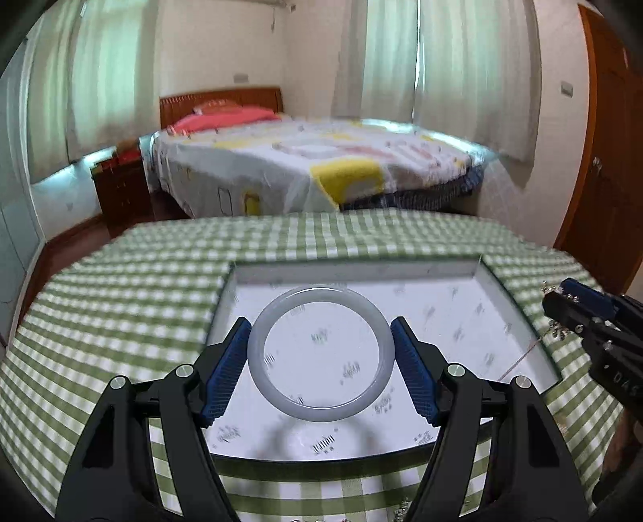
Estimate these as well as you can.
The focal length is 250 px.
I'd like to know which is nearer the camera: pixel (451,146) or pixel (195,387).
Answer: Pixel (195,387).
I'd like to know which is nearer the camera: pixel (505,326) or pixel (280,64).
Answer: Pixel (505,326).
I'd like to know which is nearer the camera: pixel (295,236) or pixel (474,111).
Answer: Pixel (295,236).
How far is pixel (215,400) from me, looking through this camera? Answer in cm. A rough figure will do.
Answer: 6 centimetres.
